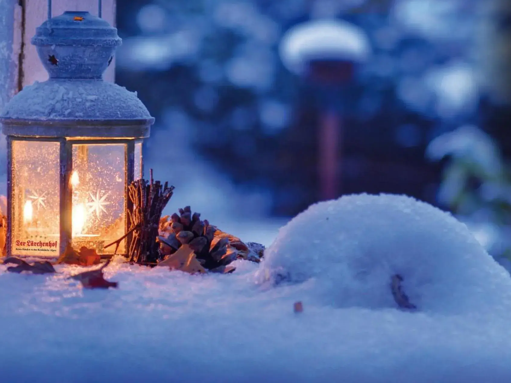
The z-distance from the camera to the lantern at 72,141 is 1.16m.
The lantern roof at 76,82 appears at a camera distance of 1.19m.
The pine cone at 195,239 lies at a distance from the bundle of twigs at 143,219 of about 0.05m.
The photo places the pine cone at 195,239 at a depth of 1.18m.
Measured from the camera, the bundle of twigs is 1.18m away.
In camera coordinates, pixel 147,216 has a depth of 1.18m.
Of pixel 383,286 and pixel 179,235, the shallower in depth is pixel 383,286.
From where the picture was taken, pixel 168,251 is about 1.18m away.
